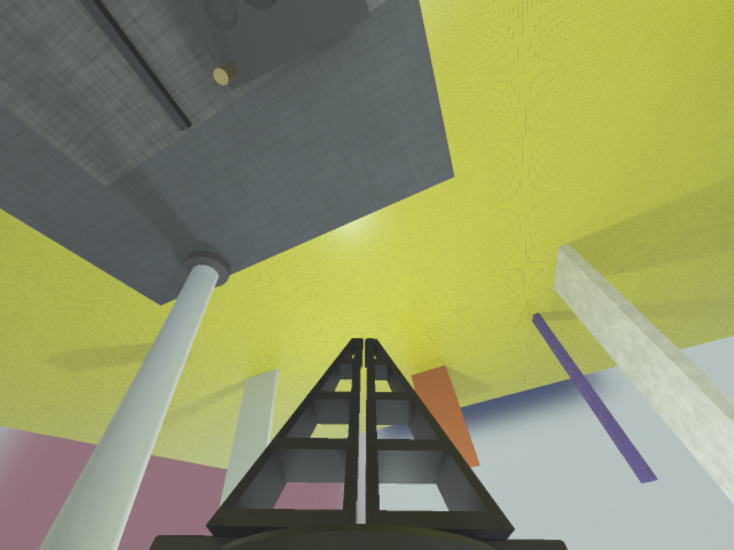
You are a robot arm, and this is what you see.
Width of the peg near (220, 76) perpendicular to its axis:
0.014 m
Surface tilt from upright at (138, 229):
90 deg
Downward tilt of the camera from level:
45 deg
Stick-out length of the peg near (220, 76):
0.045 m
